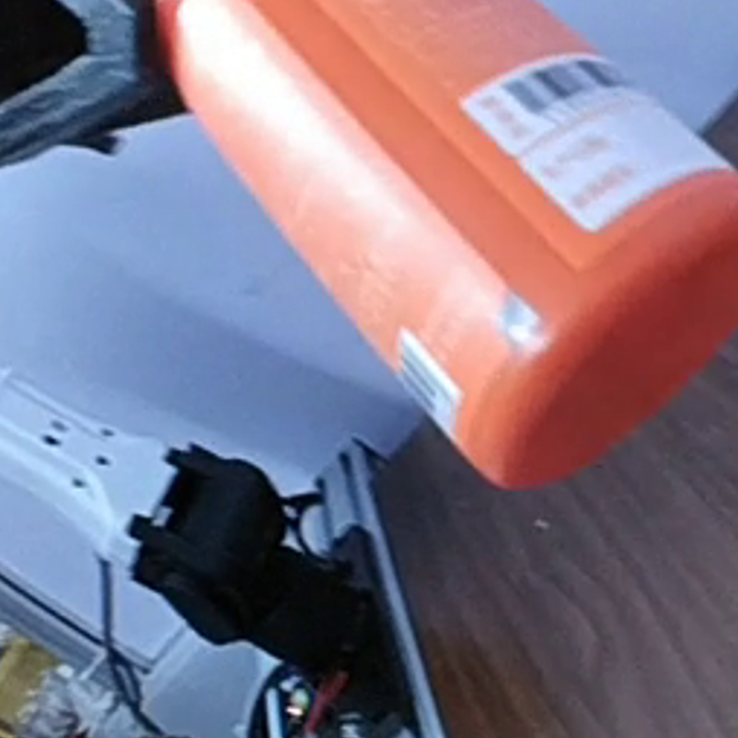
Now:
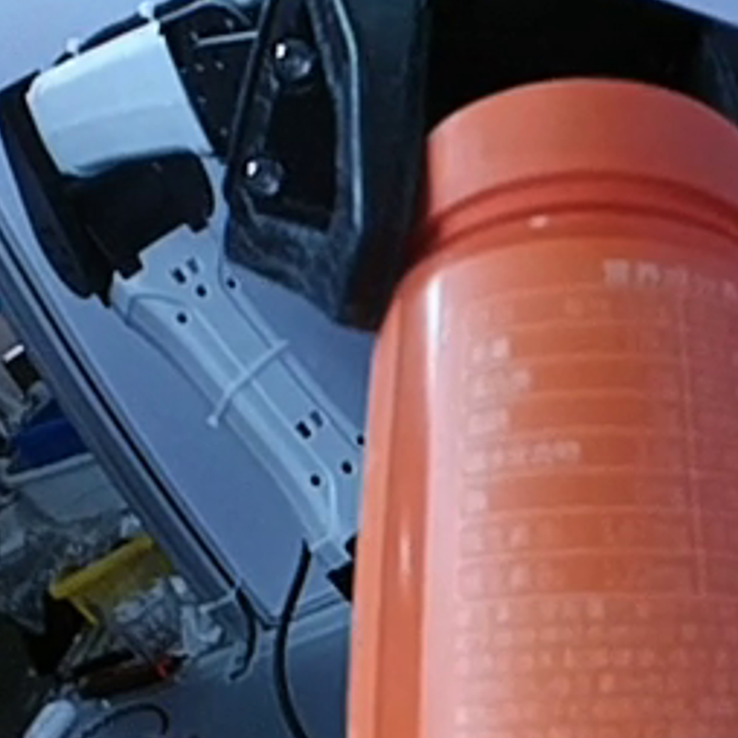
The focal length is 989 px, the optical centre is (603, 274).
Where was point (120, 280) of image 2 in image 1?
out of view
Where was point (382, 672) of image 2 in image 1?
moved
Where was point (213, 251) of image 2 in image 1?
out of view
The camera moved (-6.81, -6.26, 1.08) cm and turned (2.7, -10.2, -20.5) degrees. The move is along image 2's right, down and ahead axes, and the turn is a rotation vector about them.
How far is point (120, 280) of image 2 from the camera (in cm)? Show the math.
Match in image 1: out of view, so can't triangulate
Depth by eye ~ 46.6 cm
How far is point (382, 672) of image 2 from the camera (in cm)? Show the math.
Match in image 1: it moved, so can't triangulate
Depth by eye ~ 8.2 cm
